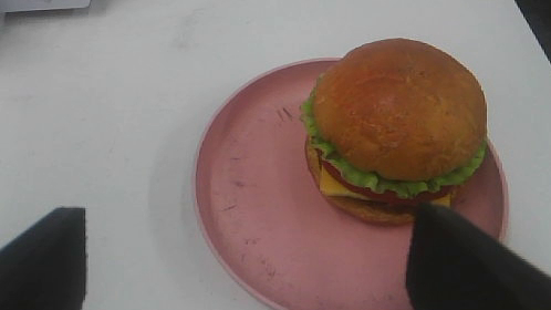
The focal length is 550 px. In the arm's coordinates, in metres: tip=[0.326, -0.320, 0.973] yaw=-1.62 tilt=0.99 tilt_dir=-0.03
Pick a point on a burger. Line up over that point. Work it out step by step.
Burger: at (397, 128)
Going straight down, the gripper lands: below the image
Offset right in the image ≈ 0.086 m
Offset up in the image ≈ 0.127 m
Image right, in the arm's axes = (cos(yaw), sin(yaw)) = (cos(-1.62), sin(-1.62)) = (-0.049, -0.999)
Image up, in the arm's axes = (-sin(yaw), cos(yaw)) = (0.999, -0.049)
Move = offset right * image right + offset up * image up = 0.086 * (-0.049, -0.999) + 0.127 * (0.999, -0.049) = (0.123, -0.092) m
Target = tip + move = (0.326, -0.320) + (0.123, -0.092) = (0.449, -0.412) m
Distance to move = sqrt(0.123^2 + (-0.092)^2) = 0.154 m
Lined up to begin with (within 0.02 m)? 0.154 >= 0.02, so no
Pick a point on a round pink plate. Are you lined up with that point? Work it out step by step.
Round pink plate: at (259, 212)
Going straight down, the gripper lands: below the image
Offset right in the image ≈ 0.006 m
Offset up in the image ≈ 0.116 m
Image right, in the arm's axes = (cos(yaw), sin(yaw)) = (cos(-1.62), sin(-1.62)) = (-0.049, -0.999)
Image up, in the arm's axes = (-sin(yaw), cos(yaw)) = (0.999, -0.049)
Move = offset right * image right + offset up * image up = 0.006 * (-0.049, -0.999) + 0.116 * (0.999, -0.049) = (0.116, -0.012) m
Target = tip + move = (0.326, -0.320) + (0.116, -0.012) = (0.442, -0.332) m
Distance to move = sqrt(0.116^2 + (-0.012)^2) = 0.117 m
Lined up (within 0.02 m)? 0.117 >= 0.02, so no
